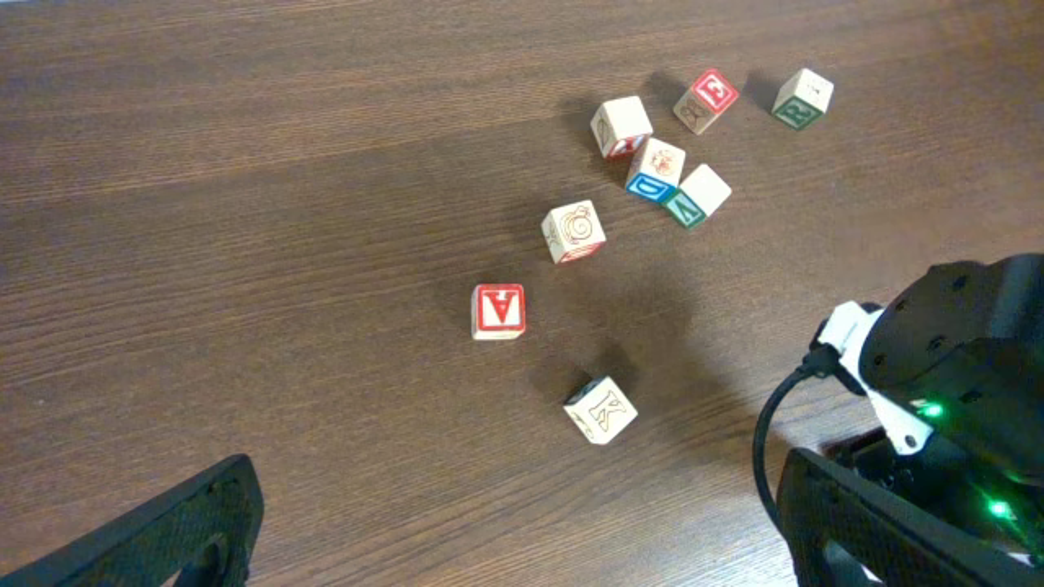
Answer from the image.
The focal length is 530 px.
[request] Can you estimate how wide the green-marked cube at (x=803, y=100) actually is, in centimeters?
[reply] 3.9 centimeters
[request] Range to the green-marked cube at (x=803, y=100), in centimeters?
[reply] 42.1 centimeters
